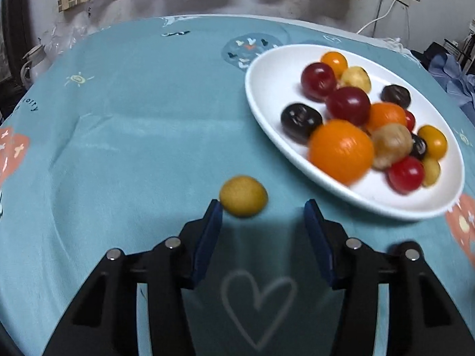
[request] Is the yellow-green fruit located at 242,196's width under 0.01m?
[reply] no
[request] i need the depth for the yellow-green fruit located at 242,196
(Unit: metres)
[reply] 0.114m
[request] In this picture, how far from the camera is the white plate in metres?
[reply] 0.204m
